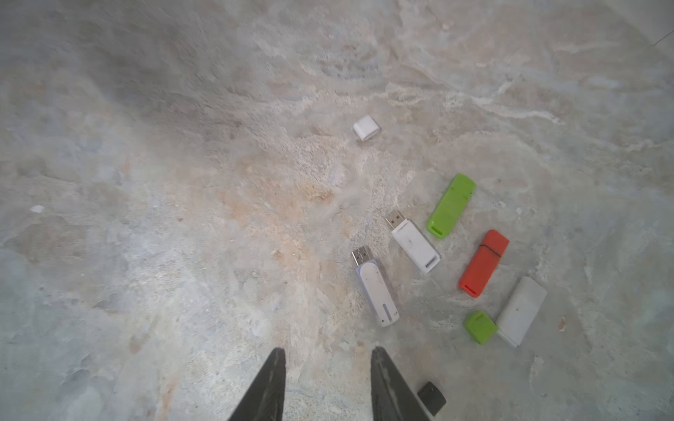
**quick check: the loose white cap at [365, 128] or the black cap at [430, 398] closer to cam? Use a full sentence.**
Weighing the loose white cap at [365, 128] against the black cap at [430, 398] for camera distance, the nearer is the black cap.

